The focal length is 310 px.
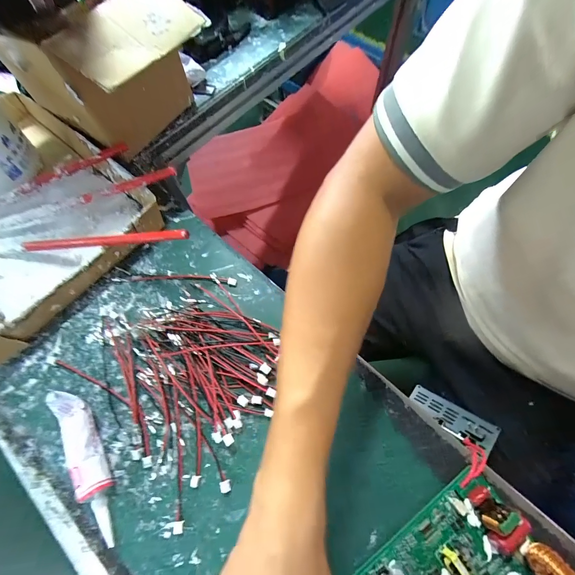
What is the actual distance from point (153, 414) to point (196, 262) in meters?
0.16

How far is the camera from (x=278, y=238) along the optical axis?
2.983 feet

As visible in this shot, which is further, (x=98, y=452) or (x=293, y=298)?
(x=98, y=452)

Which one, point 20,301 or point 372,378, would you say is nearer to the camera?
point 372,378

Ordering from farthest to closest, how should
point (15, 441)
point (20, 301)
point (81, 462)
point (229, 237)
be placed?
point (229, 237), point (20, 301), point (15, 441), point (81, 462)

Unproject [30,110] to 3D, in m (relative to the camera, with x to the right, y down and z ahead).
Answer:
(-0.377, -0.260, 0.448)

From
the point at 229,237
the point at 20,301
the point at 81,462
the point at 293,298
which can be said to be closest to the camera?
the point at 293,298

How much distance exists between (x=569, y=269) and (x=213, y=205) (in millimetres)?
876

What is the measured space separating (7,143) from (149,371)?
334 millimetres

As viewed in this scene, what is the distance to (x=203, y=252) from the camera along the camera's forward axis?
35.4 cm

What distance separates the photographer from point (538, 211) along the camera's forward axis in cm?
23.4

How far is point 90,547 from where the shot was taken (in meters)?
0.25

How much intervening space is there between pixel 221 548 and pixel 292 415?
0.538ft

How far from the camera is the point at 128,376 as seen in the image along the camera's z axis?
30.1 cm

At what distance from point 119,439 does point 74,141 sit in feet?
1.28

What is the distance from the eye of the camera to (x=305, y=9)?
1.712ft

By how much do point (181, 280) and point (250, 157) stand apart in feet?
2.70

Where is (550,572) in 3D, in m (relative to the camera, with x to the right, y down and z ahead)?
(0.183, 0.198, 0.212)

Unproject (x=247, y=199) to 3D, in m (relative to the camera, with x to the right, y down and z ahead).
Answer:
(-0.127, -0.283, 0.978)

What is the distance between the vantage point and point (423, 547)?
0.794 feet

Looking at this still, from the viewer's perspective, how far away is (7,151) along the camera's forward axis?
0.37 metres

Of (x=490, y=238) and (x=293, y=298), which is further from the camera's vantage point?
(x=490, y=238)

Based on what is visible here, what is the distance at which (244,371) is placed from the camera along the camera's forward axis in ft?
0.96
